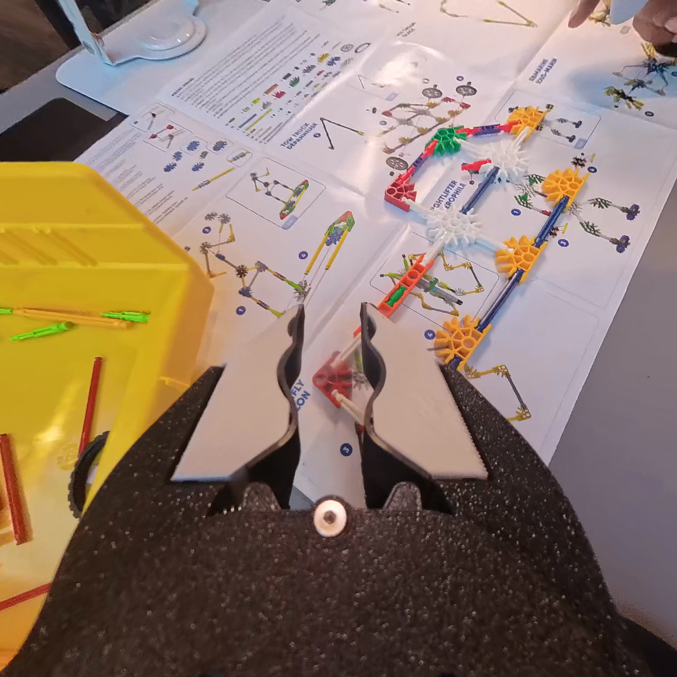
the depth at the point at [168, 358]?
5.2 in
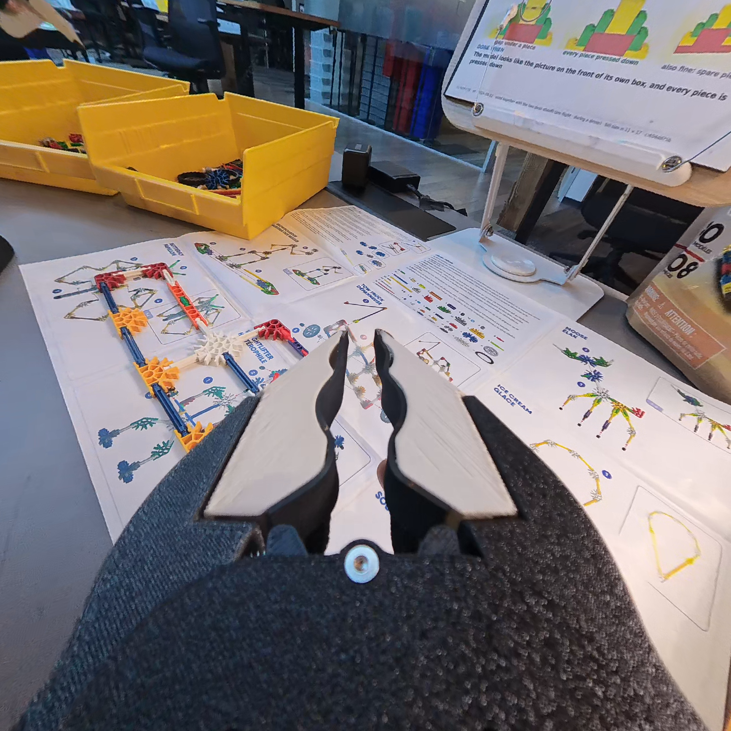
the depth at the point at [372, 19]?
147.5 in
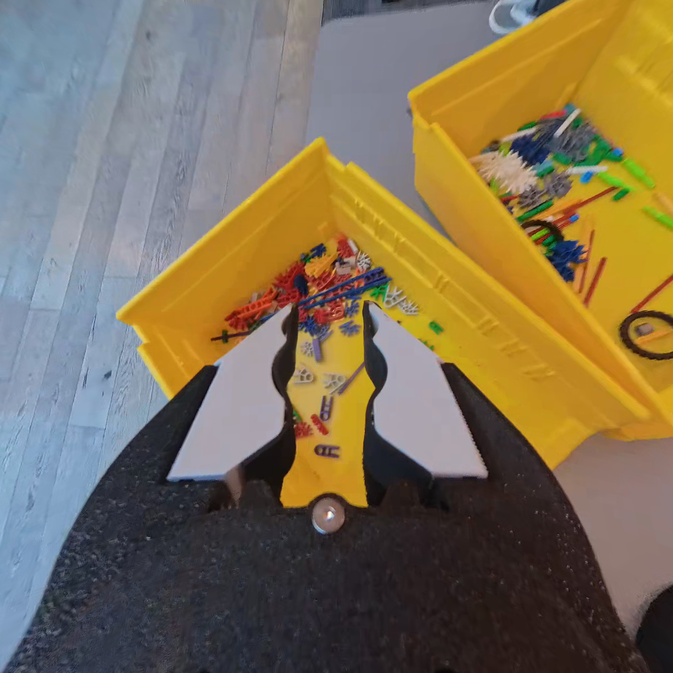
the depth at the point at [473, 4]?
13.8 in
